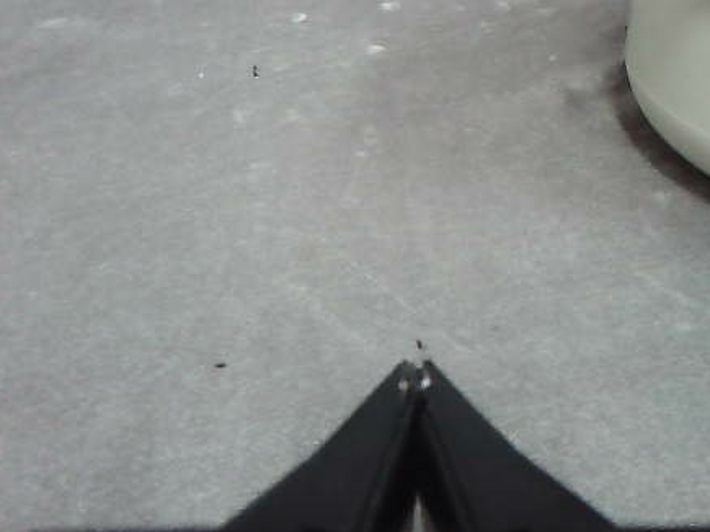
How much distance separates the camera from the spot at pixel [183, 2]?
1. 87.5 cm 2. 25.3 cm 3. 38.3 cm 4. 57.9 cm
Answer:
4
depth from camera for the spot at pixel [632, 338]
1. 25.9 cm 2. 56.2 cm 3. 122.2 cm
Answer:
1
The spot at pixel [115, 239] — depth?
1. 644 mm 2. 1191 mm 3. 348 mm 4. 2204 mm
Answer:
3
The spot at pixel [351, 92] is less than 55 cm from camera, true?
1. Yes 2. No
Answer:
1
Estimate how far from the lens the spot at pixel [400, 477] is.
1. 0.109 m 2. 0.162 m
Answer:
1
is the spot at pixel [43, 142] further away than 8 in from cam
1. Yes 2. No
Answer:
1
